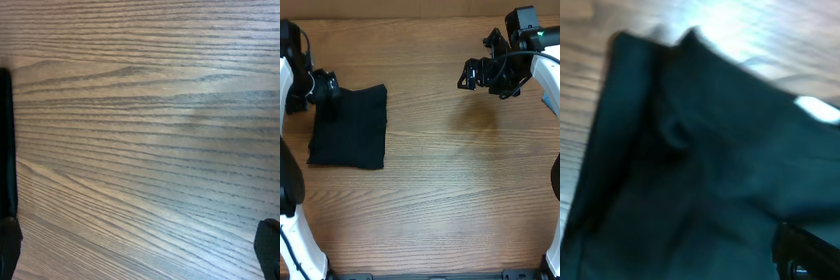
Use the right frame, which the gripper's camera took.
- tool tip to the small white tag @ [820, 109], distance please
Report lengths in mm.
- about 146 mm
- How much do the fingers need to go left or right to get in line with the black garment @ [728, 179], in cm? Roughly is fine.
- right: 5 cm
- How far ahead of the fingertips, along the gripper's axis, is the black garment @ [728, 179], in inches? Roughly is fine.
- about 3 in
